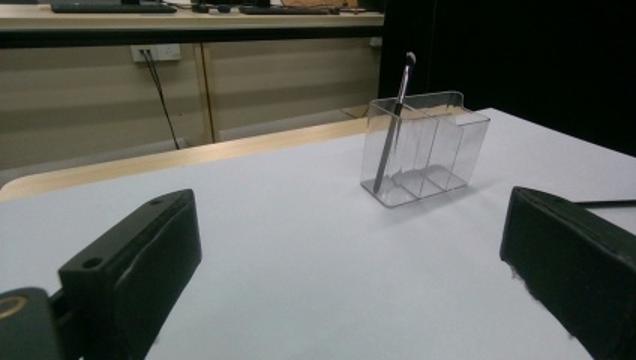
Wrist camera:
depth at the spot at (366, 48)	1.810 m
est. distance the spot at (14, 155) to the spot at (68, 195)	1.161 m
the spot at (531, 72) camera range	1.035 m
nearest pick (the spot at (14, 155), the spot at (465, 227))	the spot at (465, 227)
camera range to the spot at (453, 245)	0.303 m
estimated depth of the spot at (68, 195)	0.340 m
